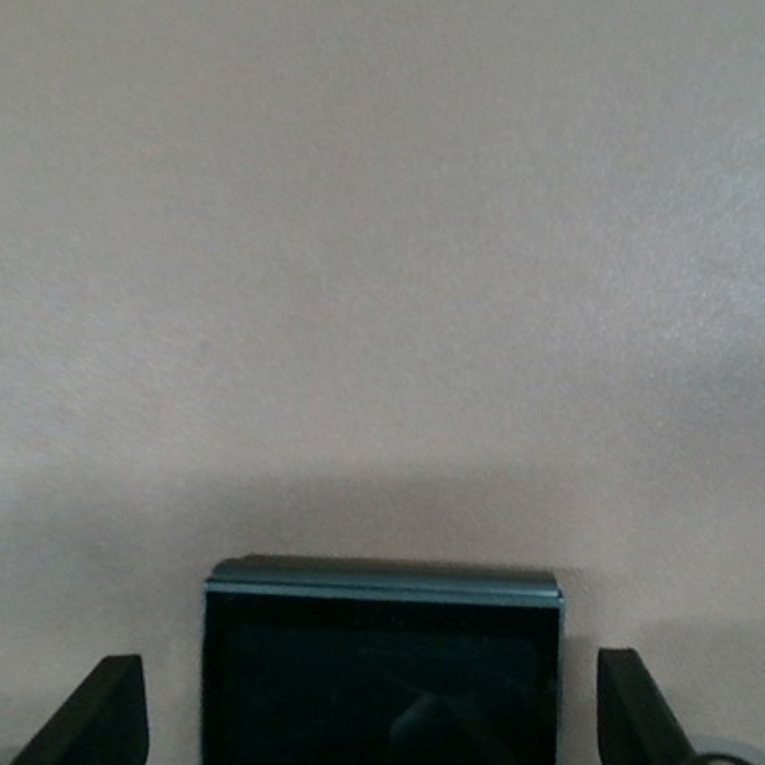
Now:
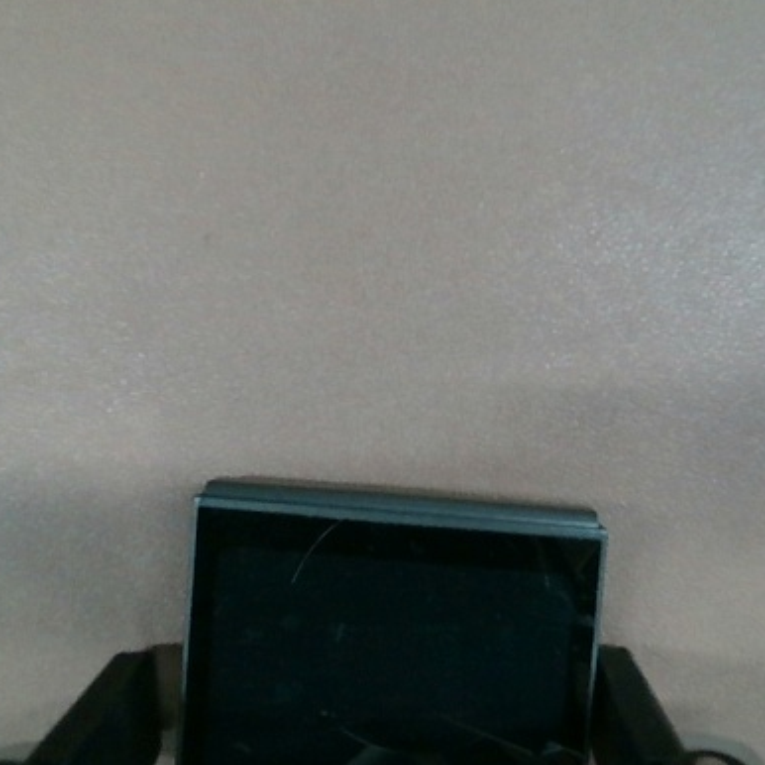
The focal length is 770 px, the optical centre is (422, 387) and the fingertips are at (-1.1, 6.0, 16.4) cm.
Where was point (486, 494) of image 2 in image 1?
[461, 565]
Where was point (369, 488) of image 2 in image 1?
[356, 563]
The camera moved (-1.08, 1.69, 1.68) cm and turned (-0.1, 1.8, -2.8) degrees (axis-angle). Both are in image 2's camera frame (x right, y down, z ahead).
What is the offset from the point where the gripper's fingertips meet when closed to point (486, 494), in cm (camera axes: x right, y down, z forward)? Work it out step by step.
In image 1: (461, 565)
Lens distortion: small
With the camera's turn undone = (461, 565) rotated by (0.1, -1.8, 2.8) degrees = (428, 565)
Parallax in y = 565 − 494 = 71 px
Pixels from centre = 565 − 387 = 178 px
Depth = (focal length × move down − pixels from centre × move ahead) / parallax = (770 × 1.69 − 178 × 1.68) / 71 = (1301.3 − 299.04) / 71 = 1002.26 / 71 = 14.1 cm
Right of the camera = (x − centre x) × depth / focal length = (486 − 422) × 14.1 / 770 = 1.2 cm
Down from the camera = (y − centre y) × depth / focal length = (494 − 387) × 14.1 / 770 = 2.0 cm
Offset = (right, down, depth) − fingertips = (1.2, 2.0, 14.1) − (-1.1, 6.0, 16.4) = (2.3, -4.0, -2.3) cm
Between the fingers? no
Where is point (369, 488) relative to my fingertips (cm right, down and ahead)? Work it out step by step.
In image 1: (356, 563)
Lens distortion: small
With the camera's turn undone = (356, 563) rotated by (0.1, -1.8, 2.8) degrees = (323, 558)
Parallax in y = 558 − 488 = 70 px
Pixels from centre = 558 − 387 = 171 px
Depth = (focal length × move down − pixels from centre × move ahead) / parallax = (770 × 1.69 − 171 × 1.68) / 70 = (1301.3 − 287.28) / 70 = 1014.02 / 70 = 14.5 cm
Right of the camera = (x − centre x) × depth / focal length = (369 − 422) × 14.5 / 770 = -1.0 cm
Down from the camera = (y − centre y) × depth / focal length = (488 − 387) × 14.5 / 770 = 1.9 cm
Offset = (right, down, depth) − fingertips = (-1.0, 1.9, 14.5) − (-1.1, 6.0, 16.4) = (0.1, -4.1, -1.9) cm
Between the fingers? no
